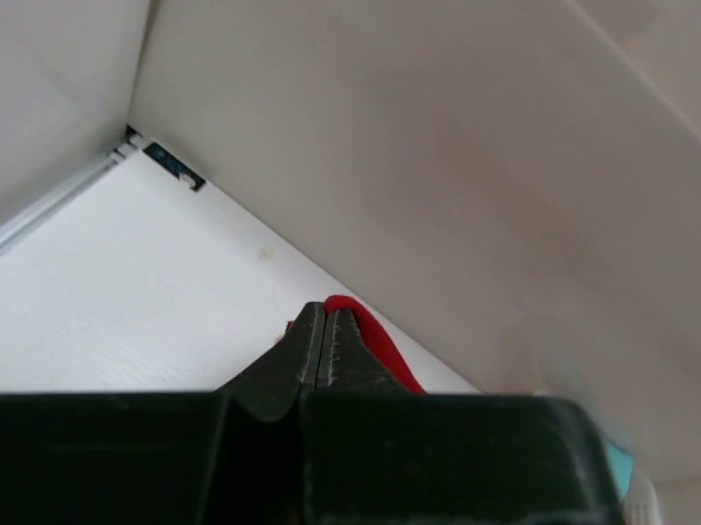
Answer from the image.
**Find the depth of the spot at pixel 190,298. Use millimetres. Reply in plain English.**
The spot at pixel 190,298 is at a depth of 683 mm.

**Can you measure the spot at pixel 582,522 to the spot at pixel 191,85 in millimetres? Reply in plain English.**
As the crow flies, the spot at pixel 582,522 to the spot at pixel 191,85 is 773 mm.

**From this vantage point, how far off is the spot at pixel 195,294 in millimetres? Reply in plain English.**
From the lens, the spot at pixel 195,294 is about 690 mm away.

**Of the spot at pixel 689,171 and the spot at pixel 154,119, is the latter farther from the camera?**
yes

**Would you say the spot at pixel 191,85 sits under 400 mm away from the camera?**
no

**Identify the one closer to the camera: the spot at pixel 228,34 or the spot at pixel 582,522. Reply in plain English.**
Of the spot at pixel 582,522 and the spot at pixel 228,34, the one nearer the lens is the spot at pixel 582,522.

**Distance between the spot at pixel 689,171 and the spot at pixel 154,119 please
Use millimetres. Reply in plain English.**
The vector from the spot at pixel 689,171 to the spot at pixel 154,119 has a length of 761 mm.

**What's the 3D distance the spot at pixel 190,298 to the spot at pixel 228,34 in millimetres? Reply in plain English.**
The estimated distance from the spot at pixel 228,34 to the spot at pixel 190,298 is 372 mm.

